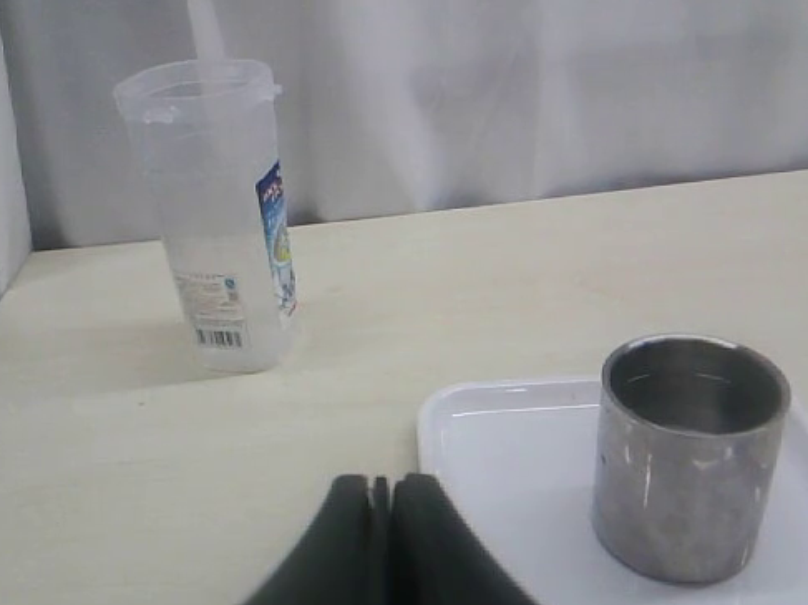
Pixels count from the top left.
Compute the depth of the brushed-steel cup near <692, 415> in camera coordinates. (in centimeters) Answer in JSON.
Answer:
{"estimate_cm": 36}
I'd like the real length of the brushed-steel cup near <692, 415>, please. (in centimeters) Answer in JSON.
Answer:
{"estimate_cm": 10}
